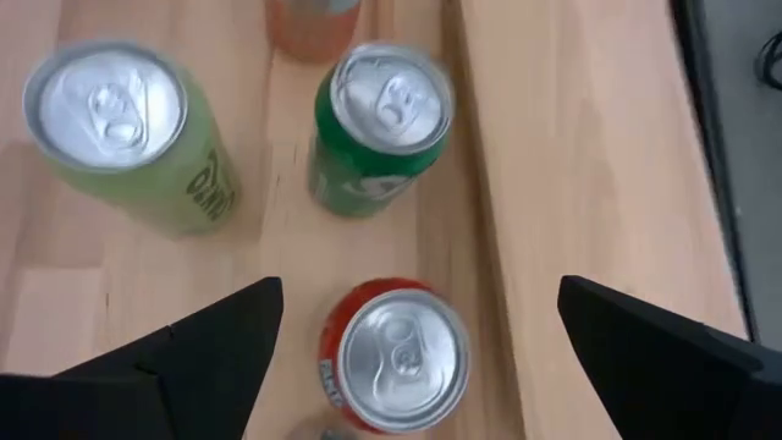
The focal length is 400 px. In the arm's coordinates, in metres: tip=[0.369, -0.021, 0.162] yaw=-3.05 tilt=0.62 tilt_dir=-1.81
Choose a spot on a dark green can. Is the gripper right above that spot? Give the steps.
Dark green can: at (385, 116)
Going straight down, the gripper lands at: (386, 296)
Gap right in the picture: about -0.002 m
Gap up in the picture: about 0.076 m
Picture right, in the arm's axes = (cos(yaw), sin(yaw)) = (cos(-3.05), sin(-3.05)) = (-0.996, -0.091)
Picture up, in the arm's axes = (-sin(yaw), cos(yaw)) = (0.091, -0.996)
Move = gap right * picture right + gap up * picture up = -0.002 * (-0.996, -0.091) + 0.076 * (0.091, -0.996) = (0.009, -0.076) m
Goal = tip + move = (0.369, -0.021) + (0.009, -0.076) = (0.378, -0.097) m
Length of the move = sqrt(0.009^2 + (-0.076)^2) = 0.077 m
Lined up (within 0.02 m)? 0.077 >= 0.02, so no
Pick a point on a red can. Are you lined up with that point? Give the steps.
Red can: at (396, 359)
Going straight down, the gripper lands at: (386, 296)
Gap right in the picture: about 0.004 m
Gap up in the picture: about -0.024 m
Picture right, in the arm's axes = (cos(yaw), sin(yaw)) = (cos(-3.05), sin(-3.05)) = (-0.996, -0.091)
Picture up, in the arm's axes = (-sin(yaw), cos(yaw)) = (0.091, -0.996)
Move = gap right * picture right + gap up * picture up = 0.004 * (-0.996, -0.091) + (-0.024) * (0.091, -0.996) = (-0.006, 0.024) m
Goal = tip + move = (0.369, -0.021) + (-0.006, 0.024) = (0.363, 0.003) m
Length of the move = sqrt((-0.006)^2 + 0.024^2) = 0.025 m
Lined up (within 0.02 m)? 0.025 >= 0.02, so no
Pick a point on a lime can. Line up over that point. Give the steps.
Lime can: at (115, 122)
Going straight down, the gripper lands at: (386, 296)
Gap right in the picture: about -0.106 m
Gap up in the picture: about 0.062 m
Picture right, in the arm's axes = (cos(yaw), sin(yaw)) = (cos(-3.05), sin(-3.05)) = (-0.996, -0.091)
Picture up, in the arm's axes = (-sin(yaw), cos(yaw)) = (0.091, -0.996)
Move = gap right * picture right + gap up * picture up = -0.106 * (-0.996, -0.091) + 0.062 * (0.091, -0.996) = (0.111, -0.052) m
Goal = tip + move = (0.369, -0.021) + (0.111, -0.052) = (0.480, -0.073) m
Length of the move = sqrt(0.111^2 + (-0.052)^2) = 0.123 m
Lined up already (within 0.02 m)? 0.123 >= 0.02, so no
